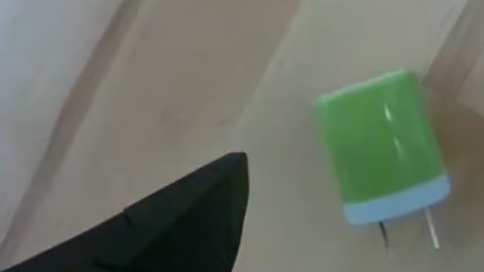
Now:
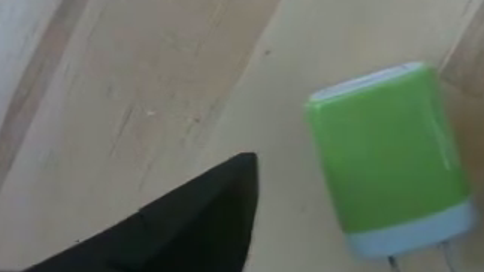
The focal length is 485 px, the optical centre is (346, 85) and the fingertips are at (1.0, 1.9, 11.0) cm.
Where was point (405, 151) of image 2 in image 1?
[393, 136]
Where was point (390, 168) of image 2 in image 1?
[381, 149]
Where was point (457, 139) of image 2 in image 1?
[436, 130]
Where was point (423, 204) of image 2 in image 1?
[407, 176]
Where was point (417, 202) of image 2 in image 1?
[403, 175]
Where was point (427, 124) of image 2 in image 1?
[410, 116]
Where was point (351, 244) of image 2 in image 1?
[347, 213]
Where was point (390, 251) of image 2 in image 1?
[379, 218]
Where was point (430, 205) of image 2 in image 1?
[414, 178]
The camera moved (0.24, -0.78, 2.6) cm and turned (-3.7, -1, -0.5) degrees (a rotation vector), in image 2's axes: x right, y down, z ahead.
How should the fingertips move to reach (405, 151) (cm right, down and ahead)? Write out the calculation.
Same point in image 1: (393, 136)
Lens distortion: small
Without the rotation = (393, 136) rotated by (3.7, 1, 0.5) degrees = (401, 105)
Parallax in y = 105 - 151 = -46 px
Pixels from centre = 105 - 85 = 20 px
Depth = (focal length * move down - pixels from centre * move ahead) / parallax = (485 * (-0.78) - 20 * 2.6) / (-46) = (-378.3 - 52) / (-46) = -430.3 / (-46) = 9.4 cm
Right of the camera = (x - centre x) * depth / focal length = (405 - 346) * 9.4 / 485 = 1.1 cm
Down from the camera = (y - centre y) * depth / focal length = (151 - 85) * 9.4 / 485 = 1.3 cm
From the fingertips = (right, down, depth) - fingertips = (1.1, 1.3, 9.4) - (1.0, 1.9, 11.0) = (0.1, -0.6, -1.6) cm
If I closed now, would that point be between the fingertips? maybe
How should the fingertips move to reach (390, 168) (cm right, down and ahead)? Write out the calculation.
Same point in image 1: (381, 149)
Lens distortion: small
Without the rotation = (381, 149) rotated by (3.7, 1, 0.5) degrees = (389, 118)
Parallax in y = 118 - 168 = -50 px
Pixels from centre = 118 - 85 = 33 px
Depth = (focal length * move down - pixels from centre * move ahead) / parallax = (485 * (-0.78) - 33 * 2.6) / (-50) = (-378.3 - 85.8) / (-50) = -464.1 / (-50) = 9.3 cm
Right of the camera = (x - centre x) * depth / focal length = (390 - 346) * 9.3 / 485 = 0.8 cm
Down from the camera = (y - centre y) * depth / focal length = (168 - 85) * 9.3 / 485 = 1.6 cm
From the fingertips = (right, down, depth) - fingertips = (0.8, 1.6, 9.3) - (1.0, 1.9, 11.0) = (-0.2, -0.3, -1.7) cm
If I closed now, would that point be between the fingertips? yes
